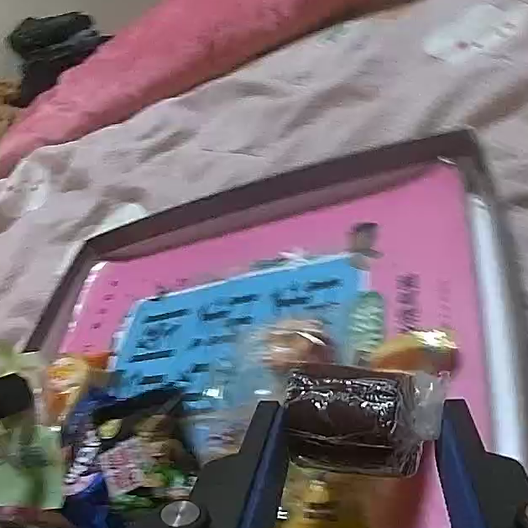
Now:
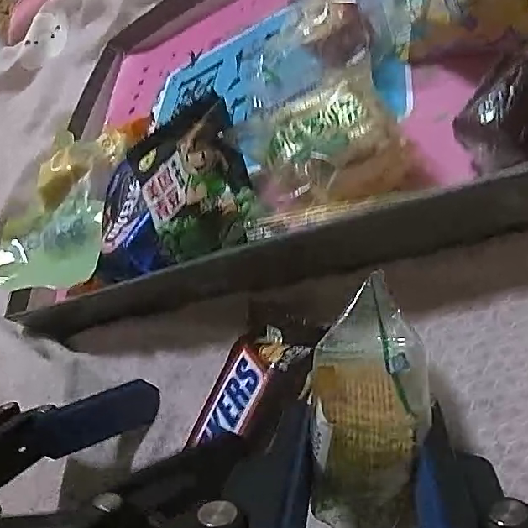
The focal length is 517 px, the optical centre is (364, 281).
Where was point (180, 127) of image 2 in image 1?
[142, 407]
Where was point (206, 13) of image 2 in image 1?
[179, 243]
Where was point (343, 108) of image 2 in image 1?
hidden
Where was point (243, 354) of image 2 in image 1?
out of view
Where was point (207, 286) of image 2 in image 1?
out of view
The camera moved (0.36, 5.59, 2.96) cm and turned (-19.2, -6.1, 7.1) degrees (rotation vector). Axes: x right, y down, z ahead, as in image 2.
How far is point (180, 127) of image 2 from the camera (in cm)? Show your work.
Match in image 1: (142, 407)
Lens distortion: too large to triangulate
Depth ≈ 19.2 cm
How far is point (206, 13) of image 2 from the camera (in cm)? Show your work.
Match in image 1: (179, 243)
Lens distortion: too large to triangulate
Depth ≈ 31.3 cm
